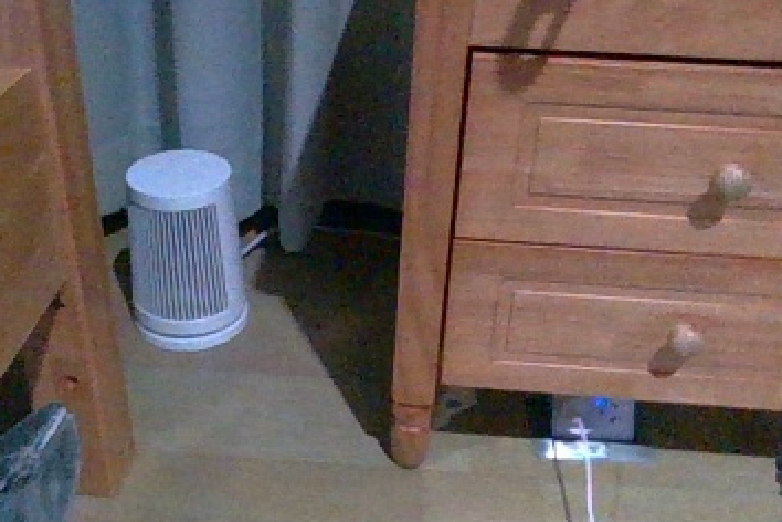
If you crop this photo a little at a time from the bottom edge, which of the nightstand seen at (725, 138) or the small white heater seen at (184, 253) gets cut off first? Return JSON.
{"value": "the small white heater"}

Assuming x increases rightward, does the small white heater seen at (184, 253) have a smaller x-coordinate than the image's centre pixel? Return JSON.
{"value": "yes"}

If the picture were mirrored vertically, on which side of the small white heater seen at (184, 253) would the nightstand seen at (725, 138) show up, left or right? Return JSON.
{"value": "right"}

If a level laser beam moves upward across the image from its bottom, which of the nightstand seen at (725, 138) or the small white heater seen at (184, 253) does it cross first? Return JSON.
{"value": "the small white heater"}

